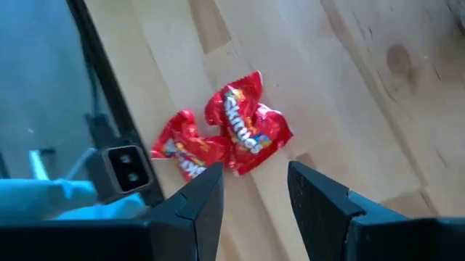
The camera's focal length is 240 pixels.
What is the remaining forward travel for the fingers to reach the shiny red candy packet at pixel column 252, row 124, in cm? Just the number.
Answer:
10.0
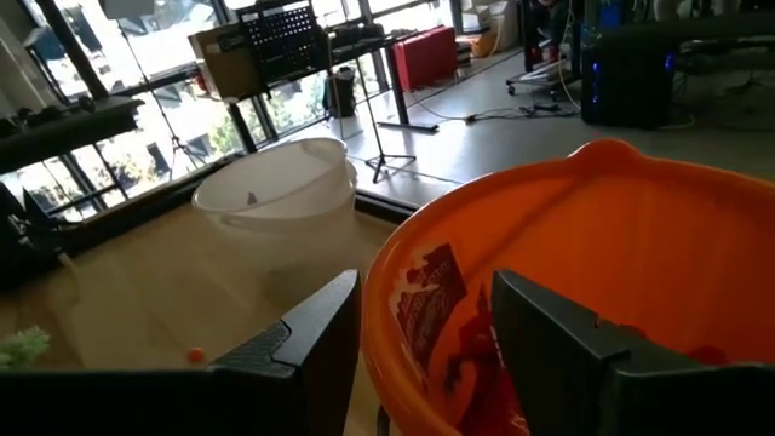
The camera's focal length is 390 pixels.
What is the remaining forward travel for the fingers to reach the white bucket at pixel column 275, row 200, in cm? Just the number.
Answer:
19.8
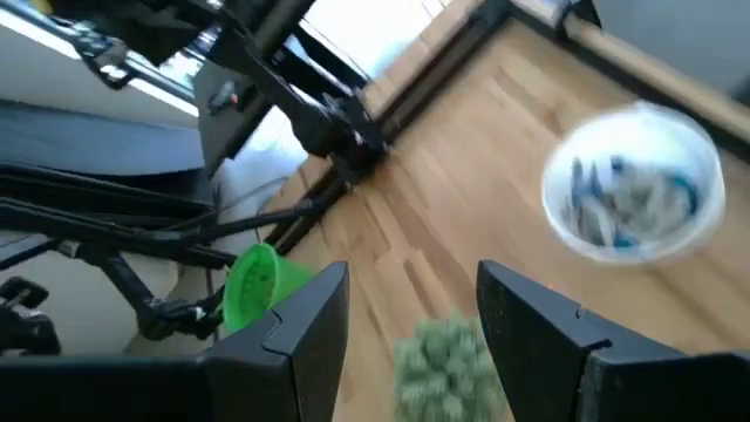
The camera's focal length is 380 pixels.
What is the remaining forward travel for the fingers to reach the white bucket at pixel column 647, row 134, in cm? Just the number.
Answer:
29.0
